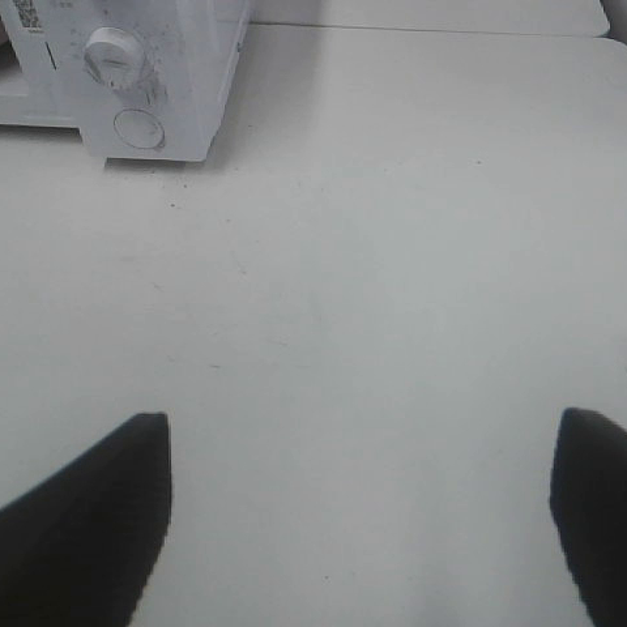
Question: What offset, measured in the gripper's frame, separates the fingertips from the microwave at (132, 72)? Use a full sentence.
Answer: The gripper-frame move from the fingertips to the microwave is 0.146 m to the left, 0.050 m up and 0.361 m forward.

